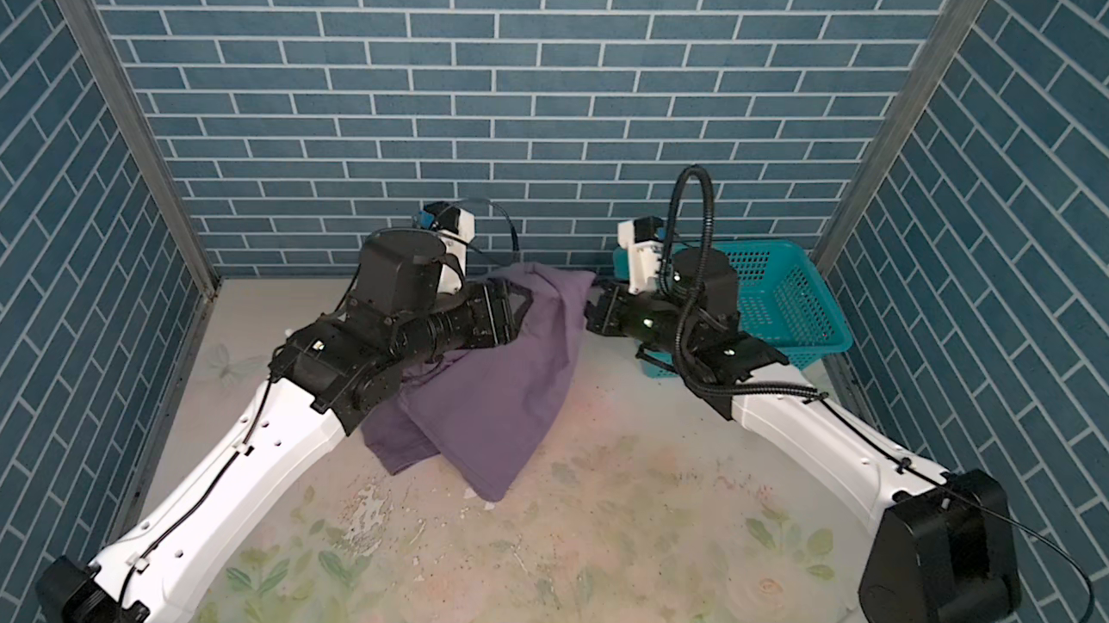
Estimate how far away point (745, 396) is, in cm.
60.0
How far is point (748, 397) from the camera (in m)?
0.600
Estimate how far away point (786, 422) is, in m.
0.564
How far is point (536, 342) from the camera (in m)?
0.795
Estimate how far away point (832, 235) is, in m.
1.169
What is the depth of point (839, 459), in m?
0.518
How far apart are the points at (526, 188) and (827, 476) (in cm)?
72.4
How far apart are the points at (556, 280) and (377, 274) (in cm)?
32.6
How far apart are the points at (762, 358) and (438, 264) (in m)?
0.344
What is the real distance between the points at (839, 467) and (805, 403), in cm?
6.8
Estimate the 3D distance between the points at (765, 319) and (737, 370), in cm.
63.2
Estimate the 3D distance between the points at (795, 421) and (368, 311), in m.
0.380
